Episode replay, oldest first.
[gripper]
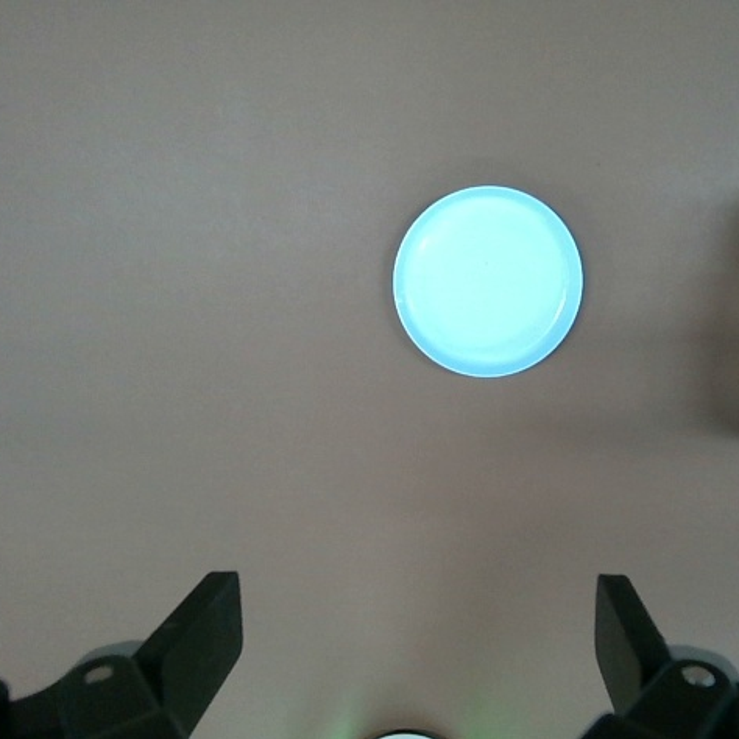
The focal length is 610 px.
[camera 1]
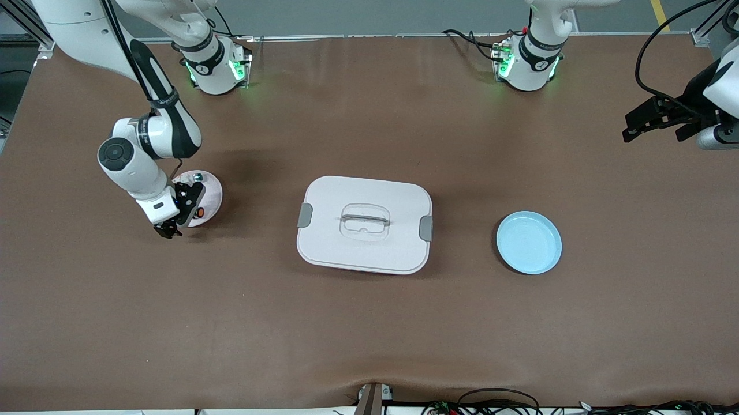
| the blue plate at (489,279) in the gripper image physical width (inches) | 7.3 |
